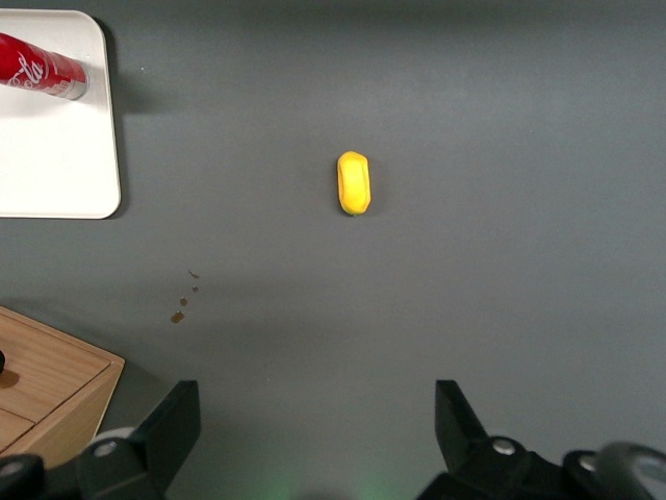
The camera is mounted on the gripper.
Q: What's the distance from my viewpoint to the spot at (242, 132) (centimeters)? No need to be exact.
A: 55 centimeters
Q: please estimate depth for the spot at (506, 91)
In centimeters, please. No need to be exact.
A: 54 centimeters
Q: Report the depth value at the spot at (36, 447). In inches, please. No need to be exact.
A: 17 inches
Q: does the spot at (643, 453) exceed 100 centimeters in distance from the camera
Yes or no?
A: no
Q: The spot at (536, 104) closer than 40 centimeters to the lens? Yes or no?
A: no
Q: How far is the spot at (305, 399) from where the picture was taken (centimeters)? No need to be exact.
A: 64 centimeters
